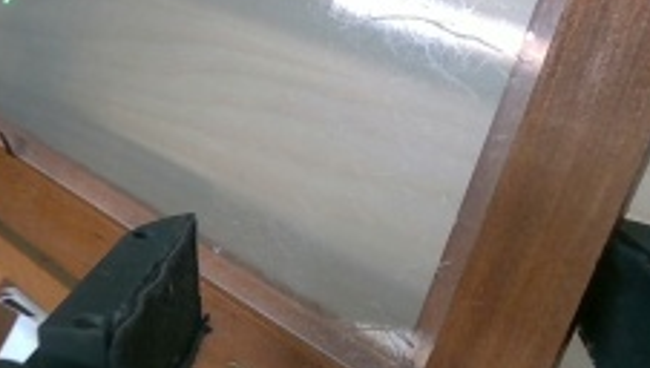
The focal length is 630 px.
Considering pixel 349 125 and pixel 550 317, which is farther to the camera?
pixel 349 125

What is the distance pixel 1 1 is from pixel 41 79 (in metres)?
0.07

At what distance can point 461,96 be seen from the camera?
0.630 ft

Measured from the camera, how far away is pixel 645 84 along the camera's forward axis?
0.08 meters

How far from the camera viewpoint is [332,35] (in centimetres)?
22.1

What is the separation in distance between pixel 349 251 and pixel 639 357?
10.8 centimetres

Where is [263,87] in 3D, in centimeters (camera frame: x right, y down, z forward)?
(-2.2, -3.4, 22.1)

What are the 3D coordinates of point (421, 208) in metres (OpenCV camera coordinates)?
(0.028, 0.007, 0.181)

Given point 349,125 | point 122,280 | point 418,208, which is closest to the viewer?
point 122,280

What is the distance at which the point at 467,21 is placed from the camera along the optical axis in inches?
8.01

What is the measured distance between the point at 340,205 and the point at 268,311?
0.07 metres

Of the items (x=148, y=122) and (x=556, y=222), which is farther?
(x=148, y=122)

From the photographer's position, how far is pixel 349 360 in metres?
0.12

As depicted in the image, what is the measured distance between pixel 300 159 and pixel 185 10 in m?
0.09

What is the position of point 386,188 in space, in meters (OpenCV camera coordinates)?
(0.019, 0.001, 0.187)

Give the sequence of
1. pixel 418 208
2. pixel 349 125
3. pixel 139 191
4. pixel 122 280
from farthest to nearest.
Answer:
pixel 139 191, pixel 349 125, pixel 418 208, pixel 122 280

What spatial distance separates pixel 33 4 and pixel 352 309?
0.22 metres

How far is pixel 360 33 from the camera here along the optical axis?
0.22m

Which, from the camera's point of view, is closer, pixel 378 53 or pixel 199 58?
pixel 378 53

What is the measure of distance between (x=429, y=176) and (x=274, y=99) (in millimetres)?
65

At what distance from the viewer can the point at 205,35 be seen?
0.24 metres

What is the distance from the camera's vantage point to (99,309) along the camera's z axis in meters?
0.07

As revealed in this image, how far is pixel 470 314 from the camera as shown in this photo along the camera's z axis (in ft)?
0.29
